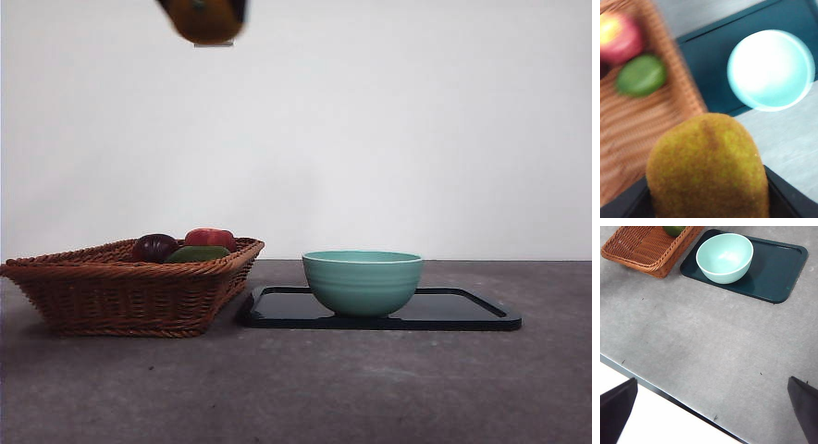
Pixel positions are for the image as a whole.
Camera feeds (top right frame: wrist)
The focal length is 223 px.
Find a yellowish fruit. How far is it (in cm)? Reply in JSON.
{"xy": [706, 175], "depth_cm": 8.6}
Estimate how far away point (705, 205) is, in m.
0.085
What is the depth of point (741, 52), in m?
0.352
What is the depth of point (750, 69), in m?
0.381
